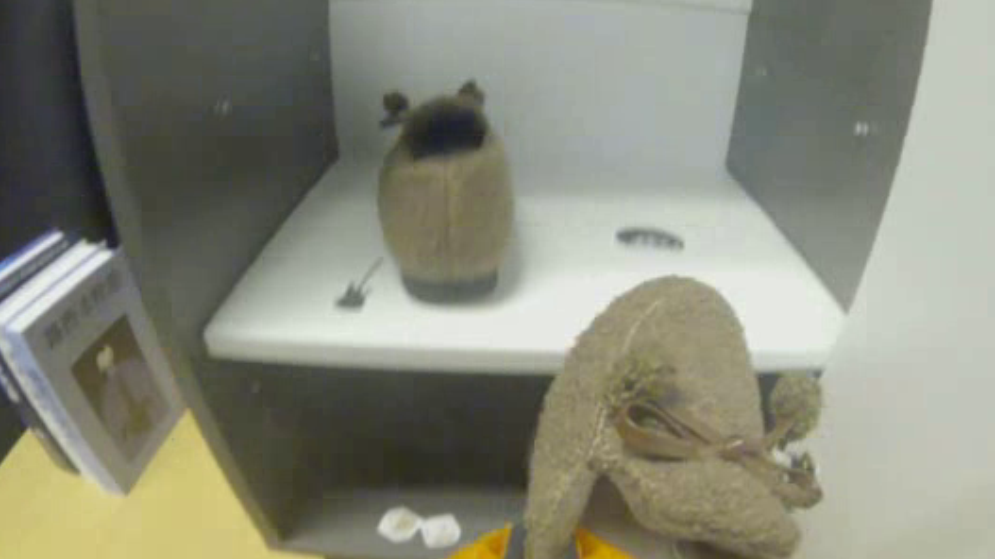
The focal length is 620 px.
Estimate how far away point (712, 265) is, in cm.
35.7
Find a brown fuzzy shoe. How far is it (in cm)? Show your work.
Location: (446, 203)
Edge pixels: (379, 203), (510, 185)
Span in the image = sqrt((510 - 379)**2 + (203 - 185)**2) = 132 px
True span ~ 6.3 cm
Distance from the camera = focal length * true span / span in the image = 620 * 6.3 / 132 = 29.6 cm
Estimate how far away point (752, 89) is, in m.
0.430
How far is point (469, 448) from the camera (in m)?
0.468
